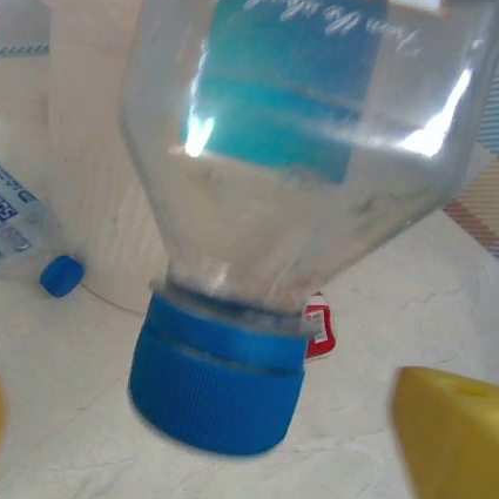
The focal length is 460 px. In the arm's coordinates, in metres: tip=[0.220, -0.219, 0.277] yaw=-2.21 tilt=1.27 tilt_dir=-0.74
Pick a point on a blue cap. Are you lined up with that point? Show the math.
Blue cap: at (216, 389)
Where the gripper would land, going straight down: (195, 394)
Offset right in the image ≈ -0.002 m
Offset up in the image ≈ -0.007 m
Image right, in the arm's axes = (cos(yaw), sin(yaw)) = (cos(-2.21), sin(-2.21)) = (-0.597, -0.803)
Image up, in the arm's axes = (-sin(yaw), cos(yaw)) = (0.803, -0.597)
Move = offset right × image right + offset up × image up = -0.002 × (-0.597, -0.803) + (-0.007) × (0.803, -0.597) = (-0.004, 0.006) m
Goal = tip + move = (0.220, -0.219) + (-0.004, 0.006) = (0.216, -0.213) m
Length of the move = √((-0.004)² + 0.006²) = 0.007 m
Lined up (within 0.02 m)? 0.007 < 0.02, so yes
